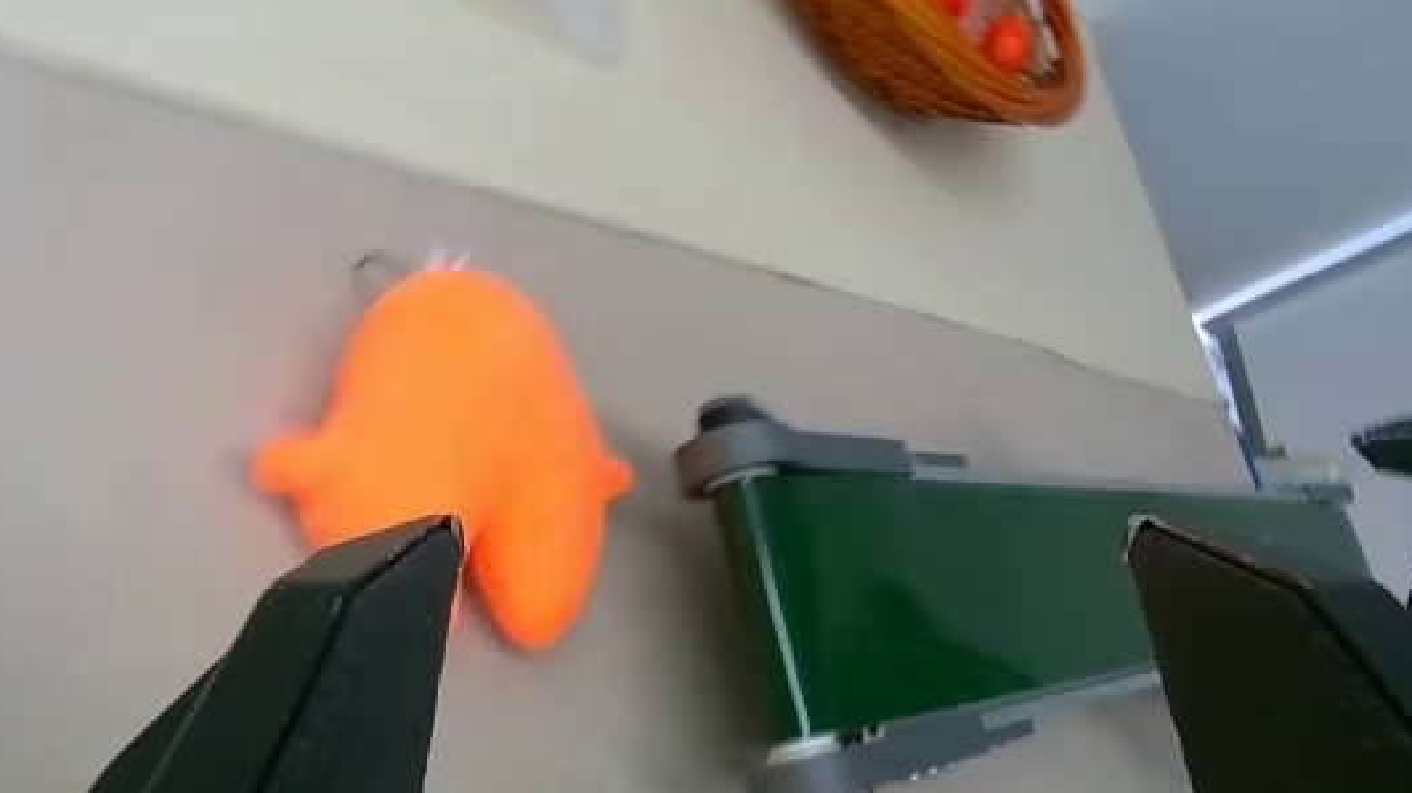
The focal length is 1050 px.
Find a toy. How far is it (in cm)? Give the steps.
Position in the image: (457, 415)
Endpoints: (342, 361), (596, 558)
Size in the image = sqrt((596 - 342)^2 + (558 - 361)^2) = 321 px
Actual size ≈ 8.7 cm
Depth = focal length * actual size / size in the image = 1050 * 8.7 / 321 = 28.5 cm
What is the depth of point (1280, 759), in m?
0.08
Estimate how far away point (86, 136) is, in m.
0.27
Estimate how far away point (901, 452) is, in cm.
36.1
